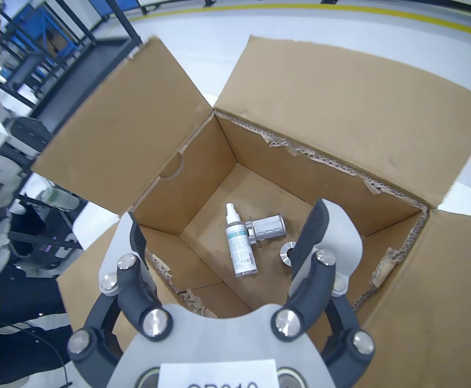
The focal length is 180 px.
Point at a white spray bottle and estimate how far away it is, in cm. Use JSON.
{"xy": [244, 264], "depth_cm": 29.7}
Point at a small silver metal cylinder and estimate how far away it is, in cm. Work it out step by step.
Location: (272, 226)
Endpoints: (248, 233), (284, 224)
Span in pixels = sqrt((284 - 248)^2 + (233 - 224)^2) = 37 px
Physical span ≈ 6.4 cm
Depth = focal length * physical span / span in pixels = 180 * 6.4 / 37 = 31.1 cm
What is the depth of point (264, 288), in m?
0.319
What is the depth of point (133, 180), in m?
0.258
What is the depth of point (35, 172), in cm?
19.1
